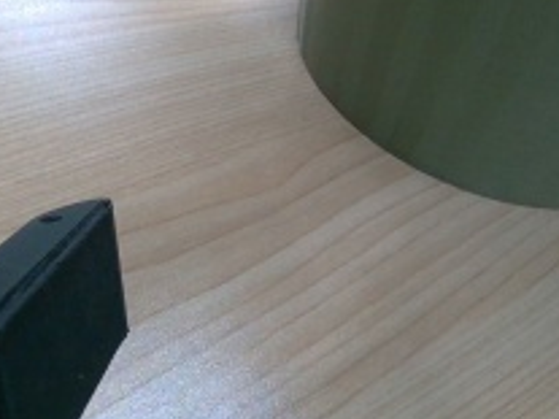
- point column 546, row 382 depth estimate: 15.2 cm
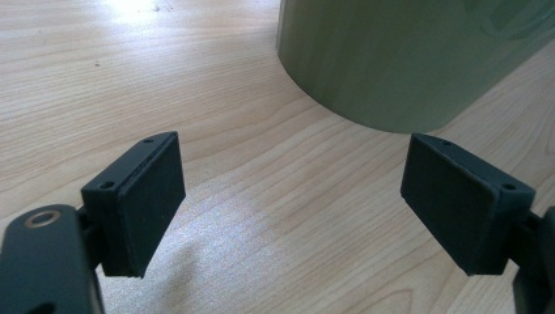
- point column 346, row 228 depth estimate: 14.9 cm
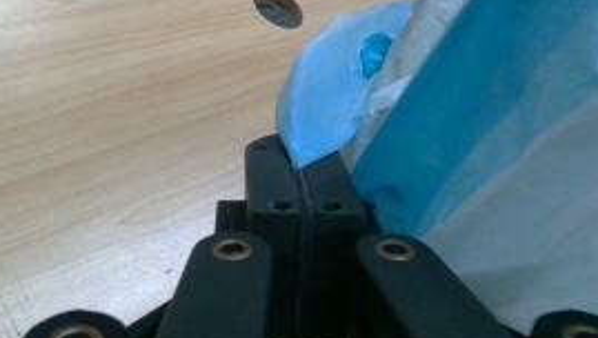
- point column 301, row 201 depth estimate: 8.8 cm
